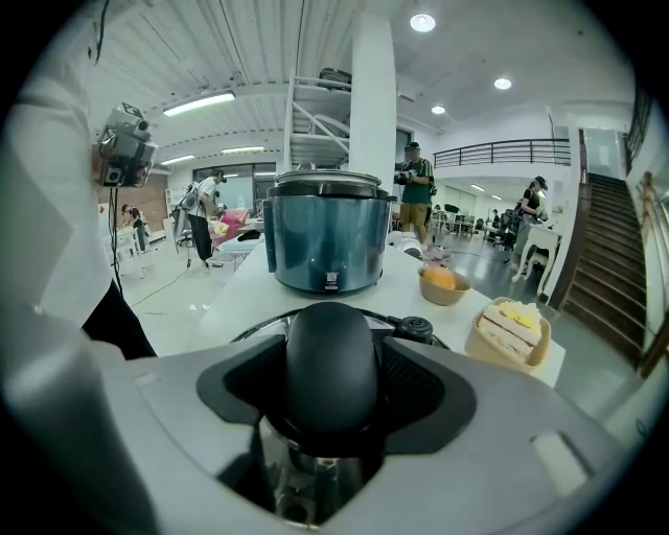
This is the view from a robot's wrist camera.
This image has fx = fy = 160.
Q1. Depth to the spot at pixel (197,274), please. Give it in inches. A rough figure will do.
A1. It's about 77in away.

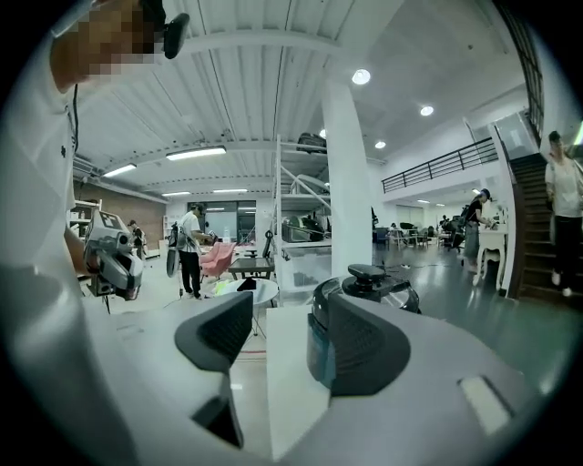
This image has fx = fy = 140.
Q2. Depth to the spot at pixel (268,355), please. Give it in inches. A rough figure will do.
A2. It's about 13in away.

